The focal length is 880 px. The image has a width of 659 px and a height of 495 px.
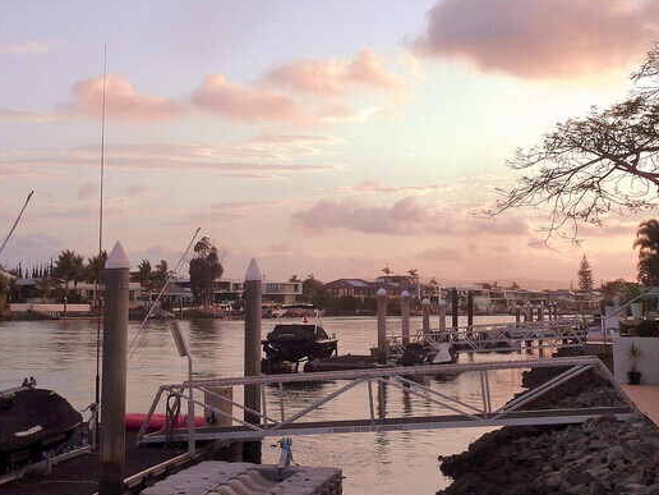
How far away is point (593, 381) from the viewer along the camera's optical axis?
40084 mm

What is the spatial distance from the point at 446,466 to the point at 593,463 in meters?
7.19

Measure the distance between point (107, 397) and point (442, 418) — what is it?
765 centimetres

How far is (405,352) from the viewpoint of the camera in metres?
52.3

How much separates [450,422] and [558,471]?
2882 mm

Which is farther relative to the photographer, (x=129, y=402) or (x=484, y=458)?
(x=129, y=402)

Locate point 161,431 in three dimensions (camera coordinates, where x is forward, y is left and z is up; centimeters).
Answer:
(2341, 441, -476)

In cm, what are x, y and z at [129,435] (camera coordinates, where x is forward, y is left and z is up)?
(2391, 537, -498)

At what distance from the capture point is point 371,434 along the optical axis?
31.6 metres

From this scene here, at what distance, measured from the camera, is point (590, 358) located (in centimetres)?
2015

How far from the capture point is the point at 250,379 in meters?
20.4

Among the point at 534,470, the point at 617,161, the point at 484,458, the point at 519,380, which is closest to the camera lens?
the point at 534,470

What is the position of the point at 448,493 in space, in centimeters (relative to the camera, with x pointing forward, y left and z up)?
(1950, -248, -513)

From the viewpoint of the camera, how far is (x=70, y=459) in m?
21.0

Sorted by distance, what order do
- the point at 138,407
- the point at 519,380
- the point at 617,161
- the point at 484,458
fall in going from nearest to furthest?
the point at 484,458, the point at 617,161, the point at 138,407, the point at 519,380

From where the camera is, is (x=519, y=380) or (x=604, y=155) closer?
(x=604, y=155)

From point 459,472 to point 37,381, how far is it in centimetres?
3269

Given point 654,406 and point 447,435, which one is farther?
point 447,435

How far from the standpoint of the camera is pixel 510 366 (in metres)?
19.8

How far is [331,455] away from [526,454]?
8211 mm

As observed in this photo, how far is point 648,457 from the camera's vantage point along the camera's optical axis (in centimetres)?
1614

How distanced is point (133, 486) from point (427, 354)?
121 feet

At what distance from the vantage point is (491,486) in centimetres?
1764
